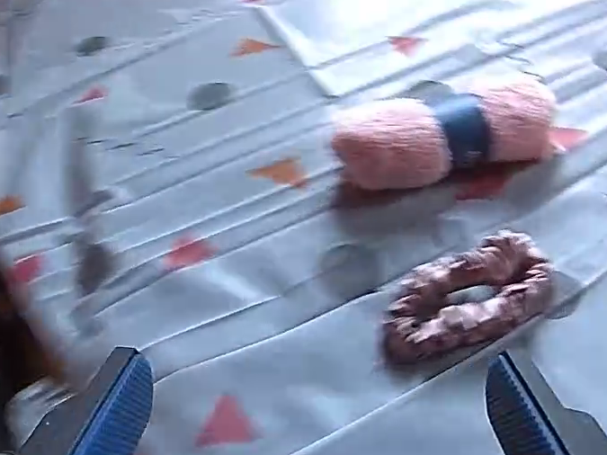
the dark pink patterned scrunchie - width = 4.1 cm
estimated depth of the dark pink patterned scrunchie = 23.0 cm
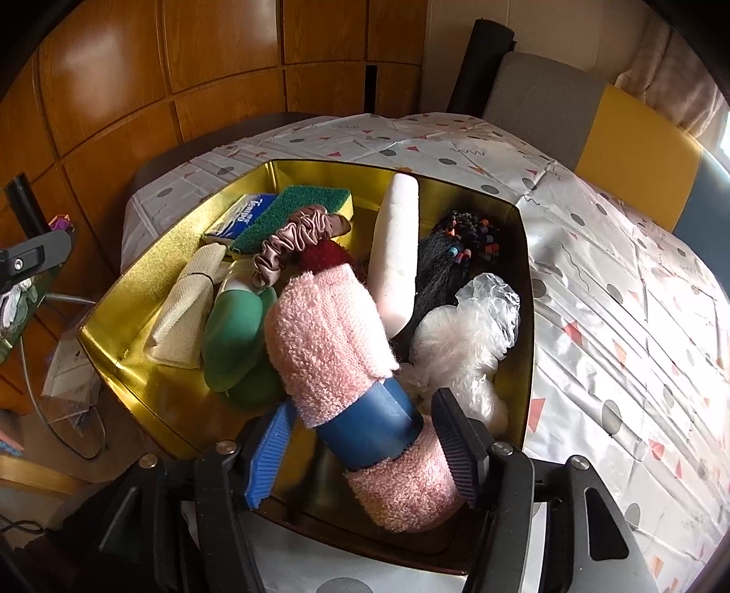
the pink towel at (328, 349) - width = 4.7 cm
estimated depth of the gold tin box = 12.5 cm
